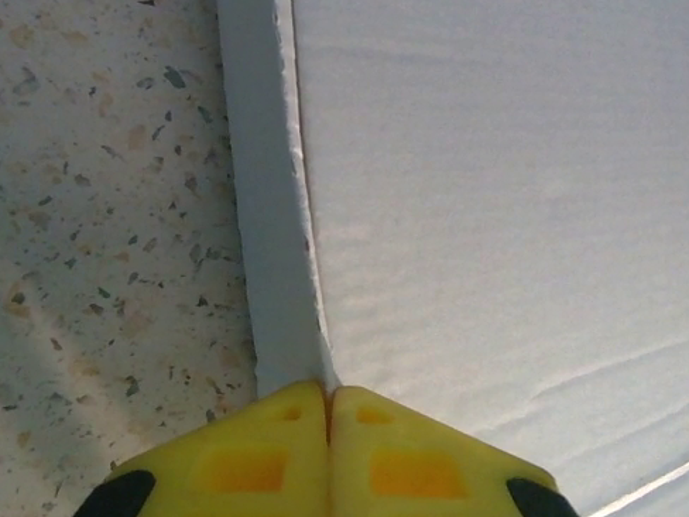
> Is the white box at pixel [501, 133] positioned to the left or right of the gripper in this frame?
right
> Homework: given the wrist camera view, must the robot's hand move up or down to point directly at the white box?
up
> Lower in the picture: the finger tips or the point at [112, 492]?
the point at [112, 492]
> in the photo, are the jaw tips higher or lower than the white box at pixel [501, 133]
lower
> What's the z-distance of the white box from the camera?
5.4 inches
